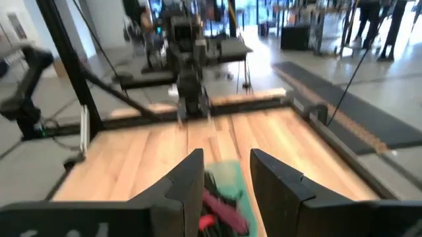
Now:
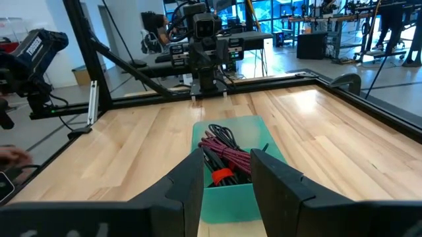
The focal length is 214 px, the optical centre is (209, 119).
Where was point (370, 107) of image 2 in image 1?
[332, 139]
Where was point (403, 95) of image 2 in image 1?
[377, 92]
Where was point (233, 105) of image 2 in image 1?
[216, 130]
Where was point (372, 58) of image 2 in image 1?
[351, 52]
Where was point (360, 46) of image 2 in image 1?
[340, 38]
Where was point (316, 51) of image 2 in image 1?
[299, 43]
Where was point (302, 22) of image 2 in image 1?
[286, 12]
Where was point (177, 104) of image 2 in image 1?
[165, 128]
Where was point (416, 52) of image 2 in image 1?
[390, 47]
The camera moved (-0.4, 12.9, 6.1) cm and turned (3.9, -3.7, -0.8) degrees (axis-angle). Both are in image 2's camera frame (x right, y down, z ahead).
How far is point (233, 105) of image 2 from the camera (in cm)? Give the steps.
Match in image 1: (216, 130)
Lens distortion: small
Without the rotation = (216, 130) rotated by (-3.9, 3.7, 0.8) degrees = (230, 145)
Parallax in y = 145 − 105 = 40 px
Pixels from centre = 145 − 119 = 26 px
Depth = (focal length × move down − pixels from centre × move ahead) / parallax = (214 × 12.9 − 26 × 6.1) / 40 = (2760.6 − 158.6) / 40 = 2602 / 40 = 65.0 cm
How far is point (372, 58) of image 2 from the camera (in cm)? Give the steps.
Match in image 1: (351, 52)
Lens distortion: small
Without the rotation = (351, 52) rotated by (-3.9, 3.7, 0.8) degrees = (370, 67)
Parallax in y = 67 − 58 = 9 px, too small to triangulate
Depth by eye ≈ 375.7 cm
